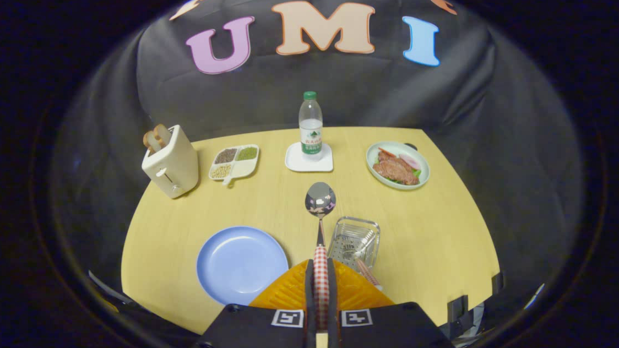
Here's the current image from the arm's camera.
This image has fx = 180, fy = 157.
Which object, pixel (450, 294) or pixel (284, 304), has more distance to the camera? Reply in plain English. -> Pixel (450, 294), by depth.
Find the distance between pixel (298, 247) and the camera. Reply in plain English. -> 0.341 m.
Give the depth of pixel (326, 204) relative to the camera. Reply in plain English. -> It's about 0.203 m away.
